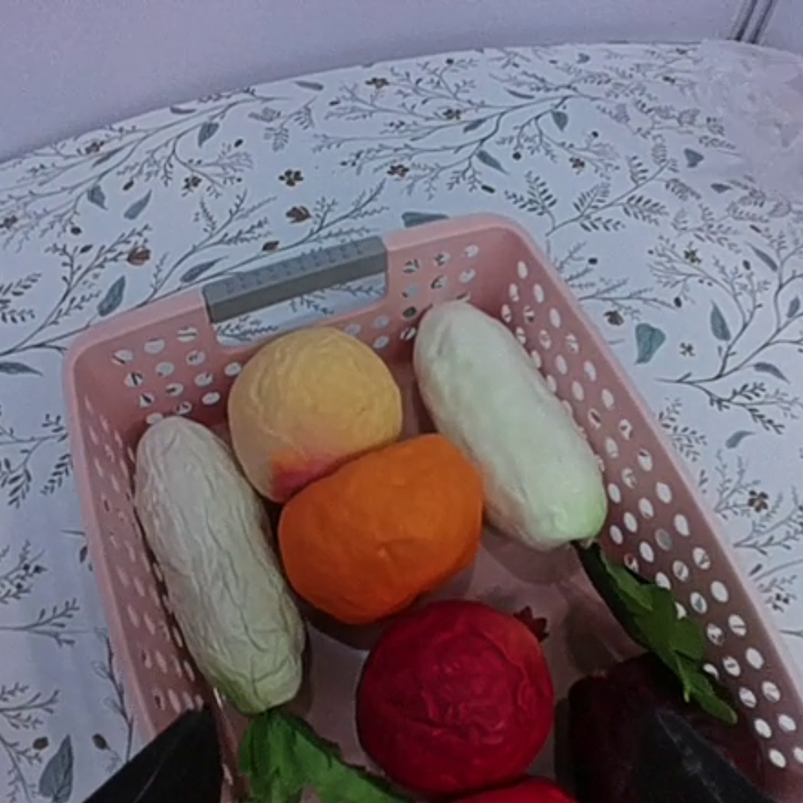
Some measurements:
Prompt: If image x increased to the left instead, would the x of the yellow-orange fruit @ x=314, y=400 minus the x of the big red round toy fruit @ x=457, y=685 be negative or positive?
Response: Positive

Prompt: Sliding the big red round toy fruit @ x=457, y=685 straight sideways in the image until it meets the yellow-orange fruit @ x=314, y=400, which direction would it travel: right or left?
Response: Left

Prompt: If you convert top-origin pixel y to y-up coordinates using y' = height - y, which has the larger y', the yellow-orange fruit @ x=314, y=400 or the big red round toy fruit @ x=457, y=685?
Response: The yellow-orange fruit

